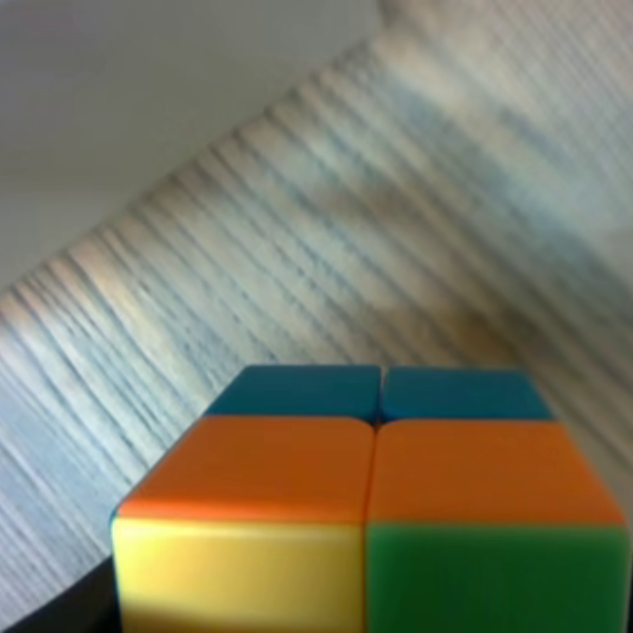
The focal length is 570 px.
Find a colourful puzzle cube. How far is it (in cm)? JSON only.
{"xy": [500, 537], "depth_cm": 5.5}
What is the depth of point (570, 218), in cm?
15.7
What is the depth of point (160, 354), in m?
0.17
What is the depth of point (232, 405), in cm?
8.5
